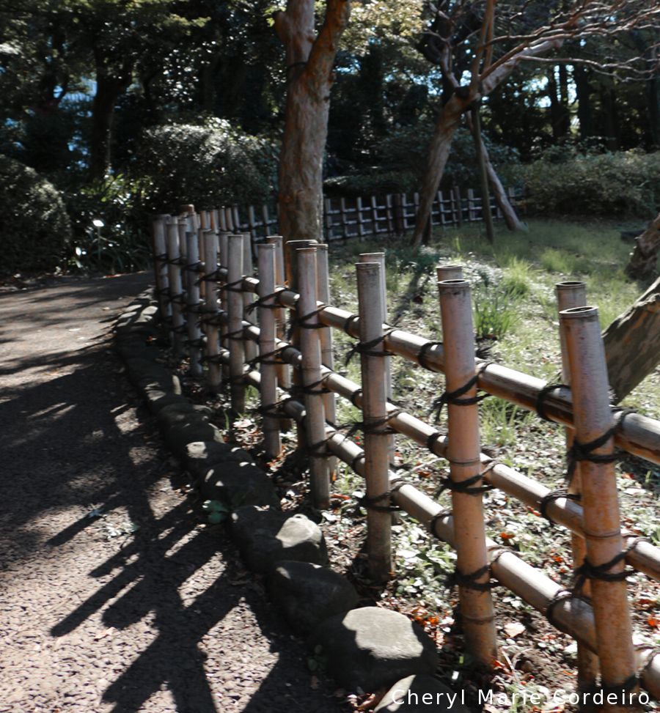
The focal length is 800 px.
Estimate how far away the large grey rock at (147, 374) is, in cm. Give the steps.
Edge pixels: (124, 363), (176, 377)
Real span ≈ 42.2 cm
Apparent span = √((176 − 124)² + (377 − 363)²) = 54 px
Depth = focal length × real span ÷ apparent span = 800 × 42.2 ÷ 54 = 625.2 cm
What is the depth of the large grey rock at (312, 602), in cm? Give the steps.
Edge pixels: (281, 613), (345, 577)
Real span ≈ 28.7 cm
Apparent span = √((345 − 281)² + (613 − 577)²) = 73 px
Depth = focal length × real span ÷ apparent span = 800 × 28.7 ÷ 73 = 314.5 cm
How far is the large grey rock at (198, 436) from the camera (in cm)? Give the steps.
Edge pixels: (168, 443), (217, 430)
Real span ≈ 31.0 cm
Apparent span = √((217 − 168)² + (443 − 430)²) = 51 px
Depth = focal length × real span ÷ apparent span = 800 × 31.0 ÷ 51 = 486.3 cm
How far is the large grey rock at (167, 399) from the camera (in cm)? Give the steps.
Edge pixels: (147, 406), (181, 395)
Real span ≈ 25.4 cm
Apparent span = √((181 − 147)² + (406 − 395)²) = 36 px
Depth = focal length × real span ÷ apparent span = 800 × 25.4 ÷ 36 = 564.4 cm
